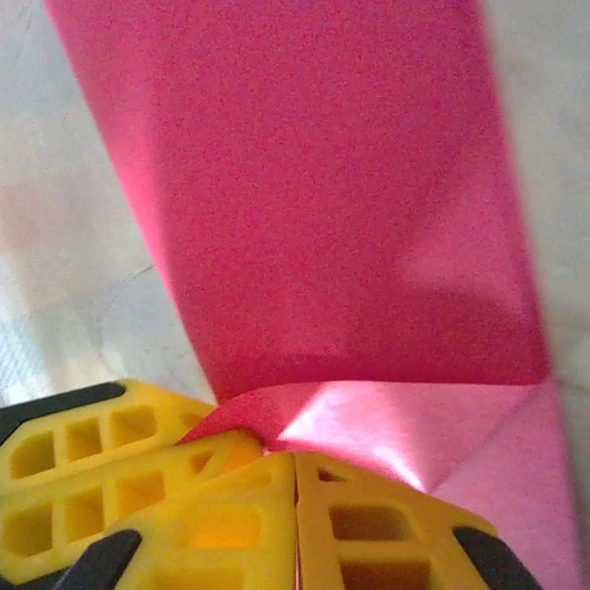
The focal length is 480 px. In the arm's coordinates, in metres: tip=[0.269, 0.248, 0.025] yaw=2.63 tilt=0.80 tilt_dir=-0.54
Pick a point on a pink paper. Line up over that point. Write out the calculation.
Pink paper: at (309, 150)
Where the gripper would land: (343, 442)
Error right in the image ≈ -0.009 m
Error up in the image ≈ 0.059 m
Image right, in the arm's axes = (cos(yaw), sin(yaw)) = (cos(2.63), sin(2.63)) = (-0.872, 0.490)
Image up, in the arm's axes = (-sin(yaw), cos(yaw)) = (-0.490, -0.872)
Move = error right × image right + error up × image up = -0.009 × (-0.872, 0.490) + 0.059 × (-0.490, -0.872) = (-0.021, -0.056) m
Target = tip + move = (0.269, 0.248) + (-0.021, -0.056) = (0.248, 0.192) m
Length of the move = √((-0.021)² + (-0.056)²) = 0.060 m
Lined up already (within 0.02 m)? 0.060 ≥ 0.02, so no
